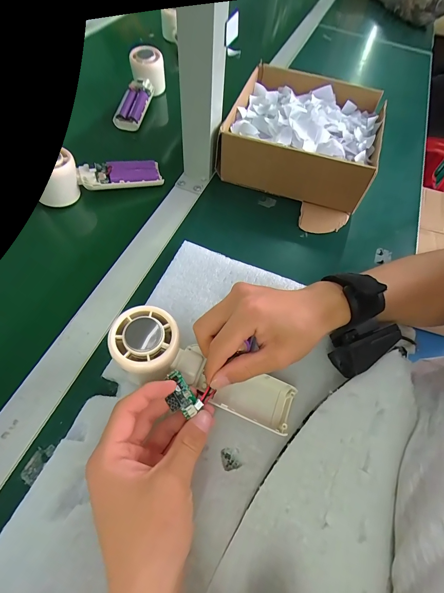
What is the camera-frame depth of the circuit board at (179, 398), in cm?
22.6
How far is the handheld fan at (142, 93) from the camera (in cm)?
50.2
